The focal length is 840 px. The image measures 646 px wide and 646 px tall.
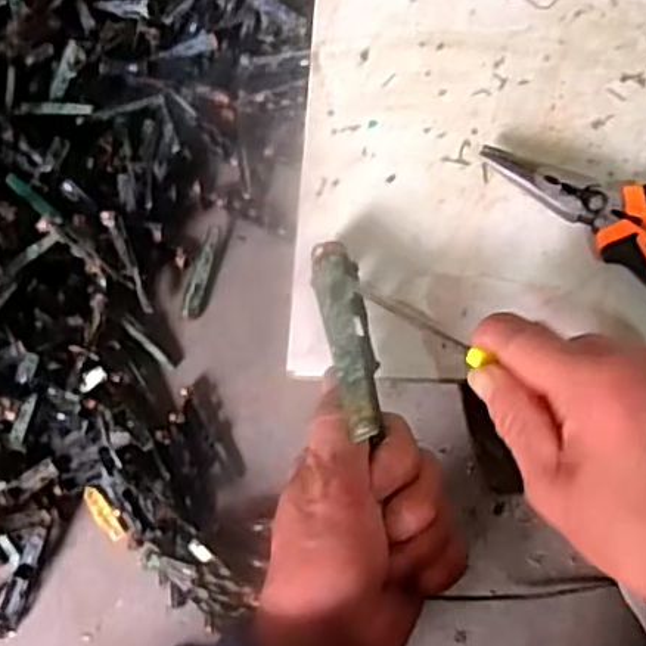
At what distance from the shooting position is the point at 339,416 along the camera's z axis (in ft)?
1.084

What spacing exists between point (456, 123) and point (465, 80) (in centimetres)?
2.4

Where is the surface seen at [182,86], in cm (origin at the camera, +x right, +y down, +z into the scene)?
(-14.5, -24.8, 92.9)

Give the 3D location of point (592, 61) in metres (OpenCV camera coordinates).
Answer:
(0.138, -0.132, 0.424)

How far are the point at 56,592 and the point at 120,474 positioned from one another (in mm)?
128

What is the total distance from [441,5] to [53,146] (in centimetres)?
50.2

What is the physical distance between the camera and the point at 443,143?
416 mm

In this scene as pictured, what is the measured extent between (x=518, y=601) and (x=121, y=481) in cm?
38.5

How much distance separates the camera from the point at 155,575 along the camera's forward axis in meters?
0.775

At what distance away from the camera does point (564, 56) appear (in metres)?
0.426

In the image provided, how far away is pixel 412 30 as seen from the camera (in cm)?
43.8

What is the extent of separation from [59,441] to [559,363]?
63.5cm

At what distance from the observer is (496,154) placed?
40.3 centimetres

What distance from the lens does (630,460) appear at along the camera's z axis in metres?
0.272

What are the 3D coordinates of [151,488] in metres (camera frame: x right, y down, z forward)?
(-0.159, 0.159, 0.801)

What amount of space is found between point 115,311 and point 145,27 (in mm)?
314

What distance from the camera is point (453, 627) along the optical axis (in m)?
0.748

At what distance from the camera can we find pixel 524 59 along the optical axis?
42.7cm
